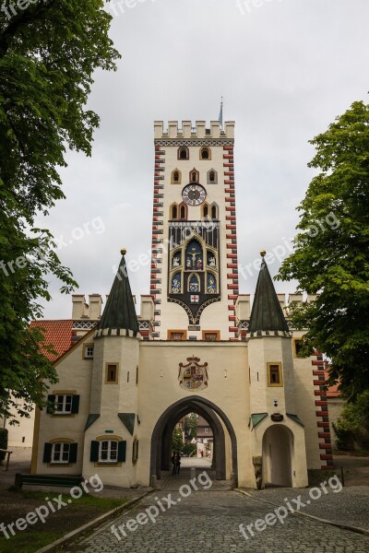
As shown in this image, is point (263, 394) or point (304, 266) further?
point (263, 394)

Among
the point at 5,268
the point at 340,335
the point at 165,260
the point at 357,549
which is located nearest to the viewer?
the point at 357,549

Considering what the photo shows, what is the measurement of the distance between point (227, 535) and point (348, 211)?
32.8 ft

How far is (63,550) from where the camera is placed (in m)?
8.91

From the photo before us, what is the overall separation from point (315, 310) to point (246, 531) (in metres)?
6.95

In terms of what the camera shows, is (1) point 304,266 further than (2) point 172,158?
No

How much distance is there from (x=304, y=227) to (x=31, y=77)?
388 inches

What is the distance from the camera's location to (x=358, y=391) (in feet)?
50.1

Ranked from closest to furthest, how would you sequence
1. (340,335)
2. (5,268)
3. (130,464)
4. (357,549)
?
(357,549), (5,268), (340,335), (130,464)

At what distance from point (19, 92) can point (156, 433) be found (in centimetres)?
1842

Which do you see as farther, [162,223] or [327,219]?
[162,223]

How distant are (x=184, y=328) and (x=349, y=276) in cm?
1822

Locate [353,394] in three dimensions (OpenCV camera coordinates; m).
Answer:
(5.38, 3.77, 15.71)

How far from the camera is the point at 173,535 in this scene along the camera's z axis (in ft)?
35.4

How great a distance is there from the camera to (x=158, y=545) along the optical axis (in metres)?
9.60

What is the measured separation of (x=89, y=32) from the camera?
1482 centimetres

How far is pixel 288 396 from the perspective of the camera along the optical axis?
80.5 ft

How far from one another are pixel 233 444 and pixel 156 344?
6.44 meters

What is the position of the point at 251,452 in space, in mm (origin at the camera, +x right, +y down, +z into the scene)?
(3279, 8661, 24250)

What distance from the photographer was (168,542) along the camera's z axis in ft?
32.4

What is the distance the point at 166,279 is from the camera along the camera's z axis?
32250 mm

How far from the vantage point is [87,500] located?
16.4m

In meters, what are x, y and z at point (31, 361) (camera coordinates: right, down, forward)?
(-4.08, 2.28, 13.22)
